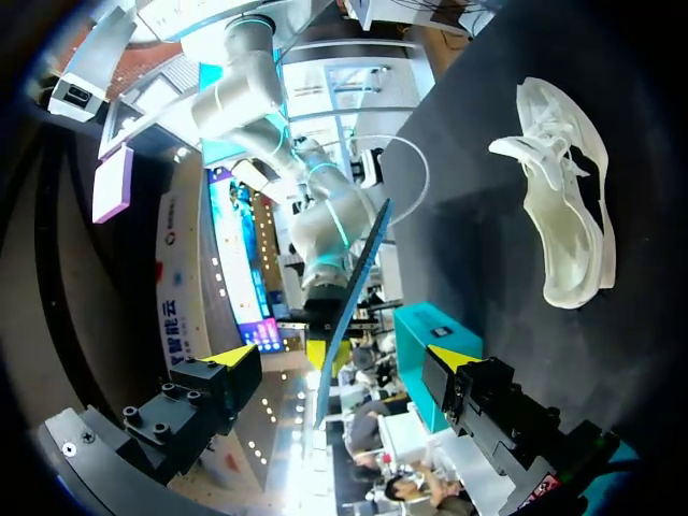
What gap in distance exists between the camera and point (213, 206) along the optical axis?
243.17 inches

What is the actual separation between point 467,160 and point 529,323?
35.6 centimetres

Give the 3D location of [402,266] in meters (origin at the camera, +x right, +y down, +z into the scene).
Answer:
(0.281, 0.013, 1.037)

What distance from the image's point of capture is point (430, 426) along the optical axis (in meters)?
0.51

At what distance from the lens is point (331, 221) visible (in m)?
0.42

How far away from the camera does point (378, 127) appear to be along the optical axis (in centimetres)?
289.2

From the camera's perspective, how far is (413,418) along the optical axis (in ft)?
4.25

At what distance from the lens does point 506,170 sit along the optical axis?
300 mm

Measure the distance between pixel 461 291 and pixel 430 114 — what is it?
0.49 m

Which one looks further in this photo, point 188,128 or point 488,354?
point 188,128

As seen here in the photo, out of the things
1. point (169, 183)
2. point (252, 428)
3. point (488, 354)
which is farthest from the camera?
point (252, 428)

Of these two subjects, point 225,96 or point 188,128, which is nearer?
point 225,96

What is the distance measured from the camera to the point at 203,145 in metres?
1.25

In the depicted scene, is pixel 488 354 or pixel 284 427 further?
pixel 284 427

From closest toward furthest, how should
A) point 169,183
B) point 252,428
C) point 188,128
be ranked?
point 188,128 < point 169,183 < point 252,428

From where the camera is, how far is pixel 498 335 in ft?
1.30

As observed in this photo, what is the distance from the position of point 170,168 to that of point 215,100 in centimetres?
675.0

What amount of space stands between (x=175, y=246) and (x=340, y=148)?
538.3cm

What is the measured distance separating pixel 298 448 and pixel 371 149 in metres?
7.66

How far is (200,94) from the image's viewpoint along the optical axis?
277 millimetres

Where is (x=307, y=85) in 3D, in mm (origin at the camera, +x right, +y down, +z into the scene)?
(-539, -2799, 2750)

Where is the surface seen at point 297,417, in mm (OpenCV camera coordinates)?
(-1464, 5019, 6077)

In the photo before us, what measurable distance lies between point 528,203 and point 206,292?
23.067 ft
